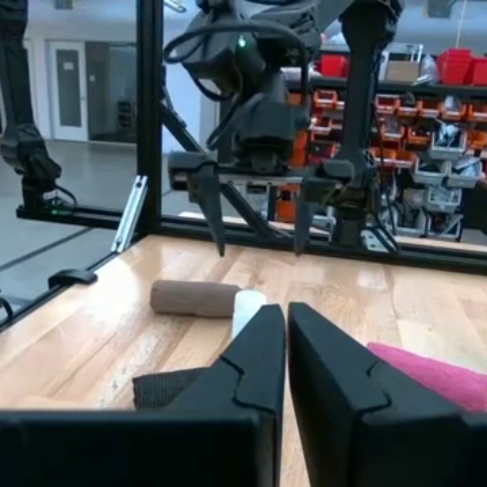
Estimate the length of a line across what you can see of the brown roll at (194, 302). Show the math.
Actual size ≈ 3.8 cm
Edge pixels: (193, 314), (196, 282)
Apparent size = sqrt((196 - 193)^2 + (314 - 282)^2) = 32 px
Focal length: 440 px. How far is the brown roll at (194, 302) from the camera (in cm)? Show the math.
Distance from the camera = focal length * actual size / apparent size = 440 * 3.8 / 32 = 52.2 cm
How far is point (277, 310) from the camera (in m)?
0.103
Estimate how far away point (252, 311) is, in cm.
44.3
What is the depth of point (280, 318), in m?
0.096
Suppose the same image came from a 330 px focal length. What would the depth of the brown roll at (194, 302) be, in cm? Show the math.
Distance from the camera = focal length * actual size / apparent size = 330 * 3.8 / 32 = 39.2 cm
